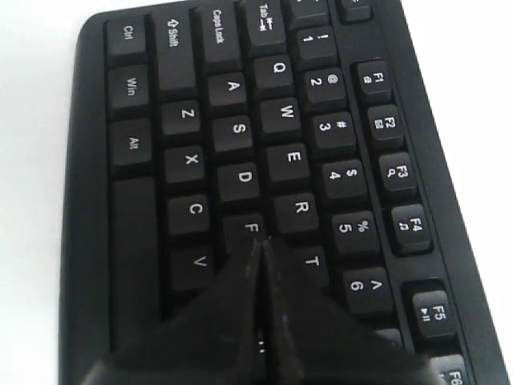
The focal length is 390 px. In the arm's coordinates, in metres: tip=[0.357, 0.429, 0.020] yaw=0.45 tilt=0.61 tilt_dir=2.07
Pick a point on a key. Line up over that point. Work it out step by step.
Key: pixel (129, 94)
Where the gripper would land: (261, 286)
Error right in the image ≈ -0.052 m
Error up in the image ≈ 0.072 m
Image right, in the arm's axes = (cos(yaw), sin(yaw)) = (cos(0.45), sin(0.45)) = (0.900, 0.435)
Image up, in the arm's axes = (-sin(yaw), cos(yaw)) = (-0.435, 0.900)
Move = error right * image right + error up * image up = -0.052 * (0.900, 0.435) + 0.072 * (-0.435, 0.900) = (-0.078, 0.042) m
New position = tip + move = (0.357, 0.429) + (-0.078, 0.042) = (0.279, 0.471) m
Distance to move = sqrt((-0.078)^2 + 0.042^2) = 0.089 m
Lined up before moving (within 0.02 m)? 0.089 >= 0.02, so no
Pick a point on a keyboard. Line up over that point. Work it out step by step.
Keyboard: pixel (260, 119)
Where the gripper would land: (261, 286)
Error right in the image ≈ 0.000 m
Error up in the image ≈ 0.060 m
Image right, in the arm's axes = (cos(yaw), sin(yaw)) = (cos(0.45), sin(0.45)) = (0.900, 0.435)
Image up, in the arm's axes = (-sin(yaw), cos(yaw)) = (-0.435, 0.900)
Move = error right * image right + error up * image up = 0.000 * (0.900, 0.435) + 0.060 * (-0.435, 0.900) = (-0.026, 0.054) m
New position = tip + move = (0.357, 0.429) + (-0.026, 0.054) = (0.331, 0.483) m
Distance to move = sqrt((-0.026)^2 + 0.054^2) = 0.060 m
Lined up before moving (within 0.02 m)? 0.060 >= 0.02, so no
